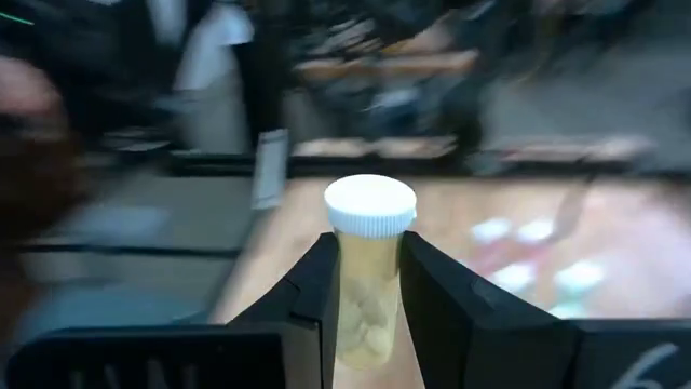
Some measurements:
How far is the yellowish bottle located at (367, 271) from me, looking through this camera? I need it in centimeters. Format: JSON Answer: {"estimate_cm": 10.6}
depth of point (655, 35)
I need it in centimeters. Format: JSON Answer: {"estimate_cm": 359.9}
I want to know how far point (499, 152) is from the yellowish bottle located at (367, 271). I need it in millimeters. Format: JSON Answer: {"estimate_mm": 719}
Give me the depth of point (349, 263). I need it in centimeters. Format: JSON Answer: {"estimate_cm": 10.6}
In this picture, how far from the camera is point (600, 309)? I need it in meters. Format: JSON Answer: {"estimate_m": 0.422}
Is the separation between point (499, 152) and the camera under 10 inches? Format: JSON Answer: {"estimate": false}
